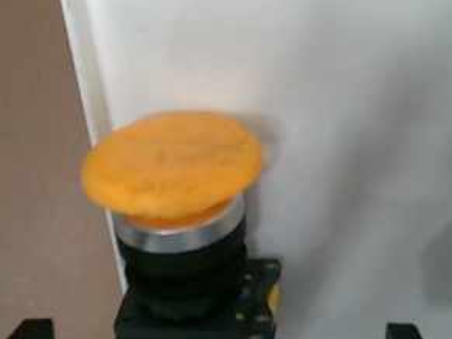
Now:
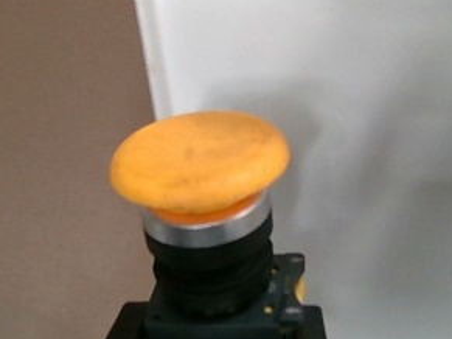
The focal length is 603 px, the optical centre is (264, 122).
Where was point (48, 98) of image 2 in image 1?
[9, 75]
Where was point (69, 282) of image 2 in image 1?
[33, 272]
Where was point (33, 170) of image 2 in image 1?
out of view
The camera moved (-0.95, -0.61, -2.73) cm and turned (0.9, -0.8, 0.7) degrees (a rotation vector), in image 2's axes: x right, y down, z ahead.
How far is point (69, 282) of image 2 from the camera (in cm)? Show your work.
In image 1: (33, 272)
Lens distortion: small
Corrected for the turn = (33, 272) rotated by (-0.9, 0.8, -0.7) degrees = (44, 284)
Shift in x = 44 - 69 = -25 px
Pixels from centre = 44 - 264 = -220 px
Depth = (focal length * move right - pixels from centre * move ahead) / shift = (603 * (-0.95) - (-220) * (-2.73)) / (-25) = (-572.85 - 600.6) / (-25) = -1173.45 / (-25) = 46.9 cm
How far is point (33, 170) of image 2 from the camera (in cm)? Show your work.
In image 1: out of view, so can't triangulate
Depth by eye: about 42.9 cm
